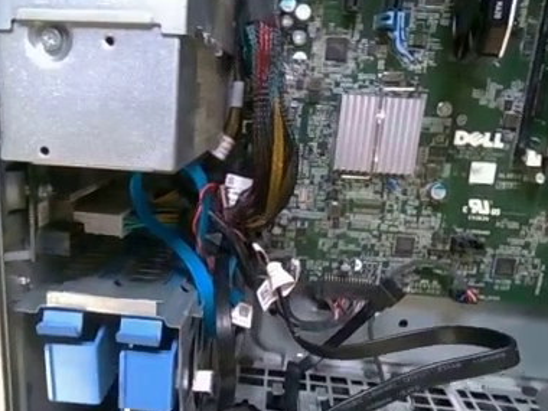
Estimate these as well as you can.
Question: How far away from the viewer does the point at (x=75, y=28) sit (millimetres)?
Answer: Roughly 182 millimetres

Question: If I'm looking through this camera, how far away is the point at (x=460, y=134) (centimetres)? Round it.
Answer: Roughly 33 centimetres

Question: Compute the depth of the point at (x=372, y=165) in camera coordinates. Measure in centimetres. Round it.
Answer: Roughly 33 centimetres

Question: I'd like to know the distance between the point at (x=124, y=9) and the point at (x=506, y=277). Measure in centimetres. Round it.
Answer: Roughly 27 centimetres

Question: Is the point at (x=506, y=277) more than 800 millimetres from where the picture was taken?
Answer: No

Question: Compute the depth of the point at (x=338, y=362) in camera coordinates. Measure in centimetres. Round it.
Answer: Roughly 36 centimetres

